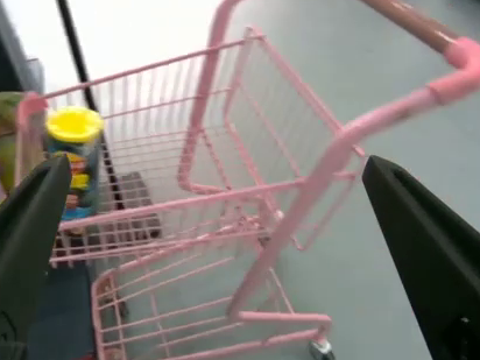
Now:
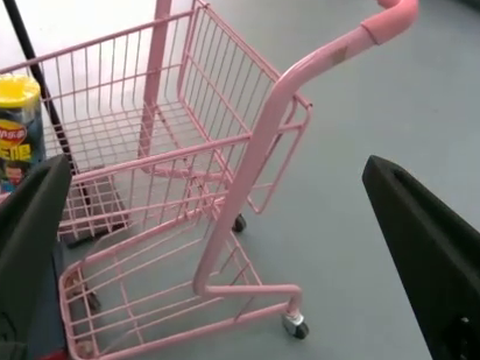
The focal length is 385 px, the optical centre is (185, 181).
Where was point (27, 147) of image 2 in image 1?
[85, 176]
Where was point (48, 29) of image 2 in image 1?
[92, 32]
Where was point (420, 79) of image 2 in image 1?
[468, 104]
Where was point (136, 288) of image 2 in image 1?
[166, 300]
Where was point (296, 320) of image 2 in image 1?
[322, 348]
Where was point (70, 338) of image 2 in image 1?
[100, 345]
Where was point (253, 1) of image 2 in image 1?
[297, 12]
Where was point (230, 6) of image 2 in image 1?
[273, 16]
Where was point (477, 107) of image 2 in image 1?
out of view
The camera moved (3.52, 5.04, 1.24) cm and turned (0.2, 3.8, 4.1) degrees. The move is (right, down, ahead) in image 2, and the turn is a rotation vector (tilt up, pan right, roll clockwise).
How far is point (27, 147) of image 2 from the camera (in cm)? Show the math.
In image 1: (85, 176)
Lens distortion: small
With the camera's turn undone = (85, 176) rotated by (-0.2, -3.8, -4.1) degrees = (57, 185)
Parallax in y = 185 - 147 = 38 px
Pixels from centre = 185 - 181 = 4 px
Depth = (focal length * move down - pixels from centre * move ahead) / parallax = (385 * 5.04 - 4 * 1.24) / 38 = (1940.4 - 4.96) / 38 = 1935.44 / 38 = 50.9 cm
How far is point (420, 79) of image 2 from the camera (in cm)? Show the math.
In image 1: (468, 104)
Lens distortion: small
With the camera's turn undone = (468, 104) rotated by (-0.2, -3.8, -4.1) degrees = (424, 90)
Parallax in y = 90 - 79 = 11 px
Pixels from centre = 90 - 181 = -91 px
Depth = (focal length * move down - pixels from centre * move ahead) / parallax = (385 * 5.04 - (-91) * 1.24) / 11 = (1940.4 - (-112.84)) / 11 = 2053.24 / 11 = 186.7 cm
